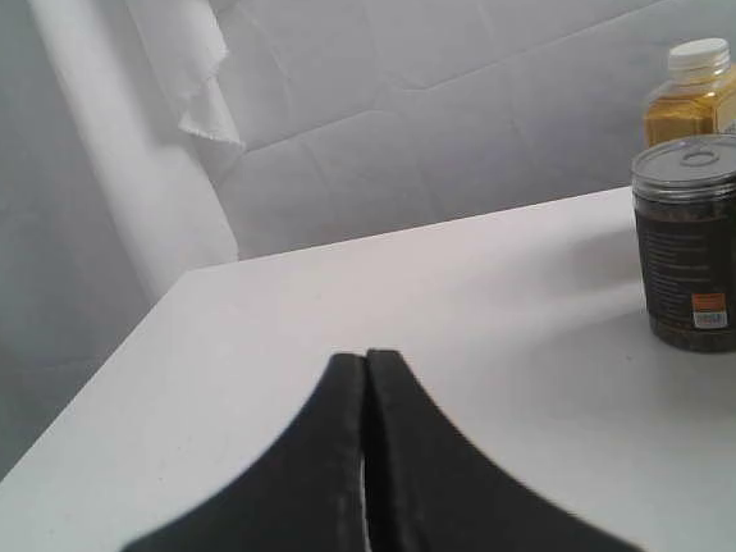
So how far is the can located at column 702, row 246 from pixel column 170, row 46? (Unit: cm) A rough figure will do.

About 60 cm.

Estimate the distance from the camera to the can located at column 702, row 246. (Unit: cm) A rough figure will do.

About 36 cm.

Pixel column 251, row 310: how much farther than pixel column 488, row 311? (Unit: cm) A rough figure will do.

About 13 cm.

